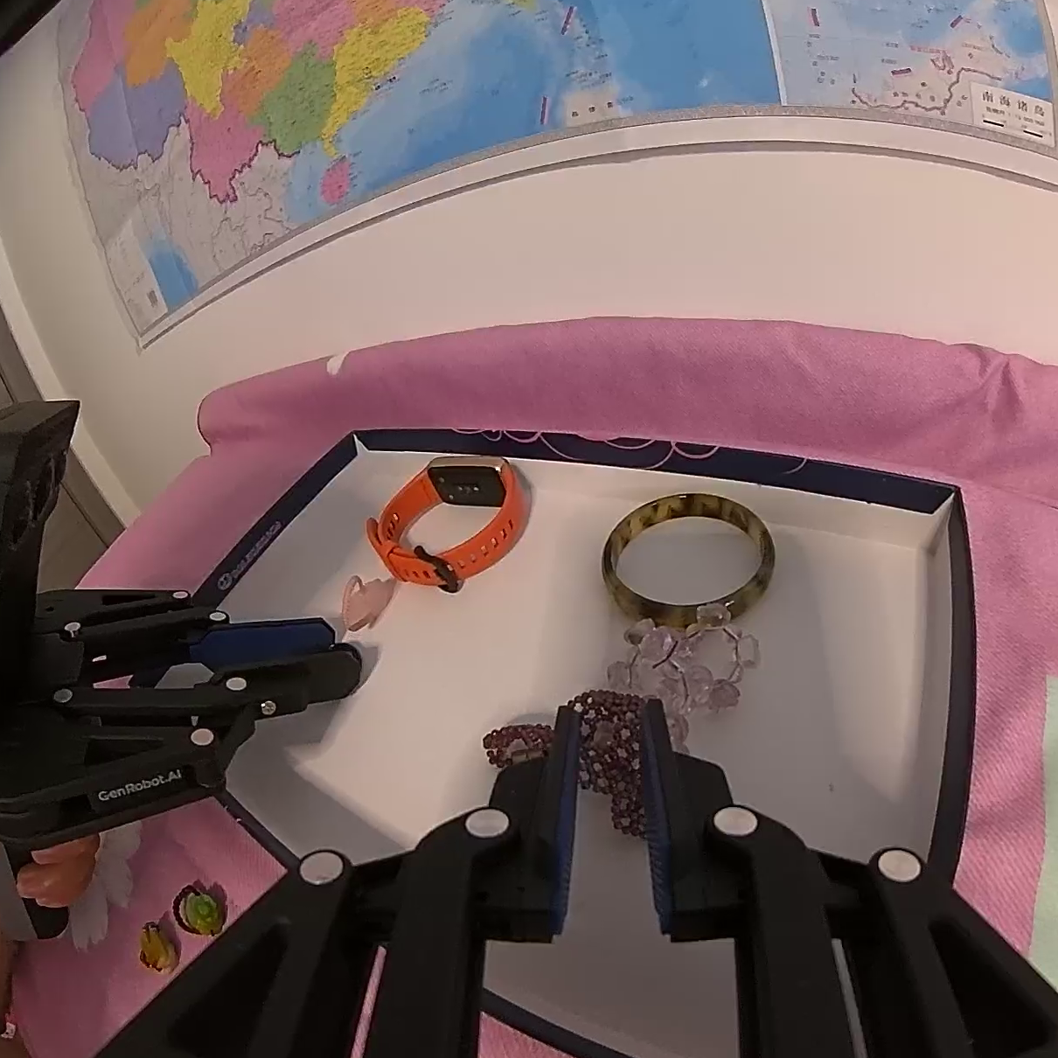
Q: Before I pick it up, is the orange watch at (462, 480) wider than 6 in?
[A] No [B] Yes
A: A
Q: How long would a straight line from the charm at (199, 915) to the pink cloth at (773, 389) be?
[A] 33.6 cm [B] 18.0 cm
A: A
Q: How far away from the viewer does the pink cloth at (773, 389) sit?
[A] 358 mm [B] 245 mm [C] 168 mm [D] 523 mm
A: B
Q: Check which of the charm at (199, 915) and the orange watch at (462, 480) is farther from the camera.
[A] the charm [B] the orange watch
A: B
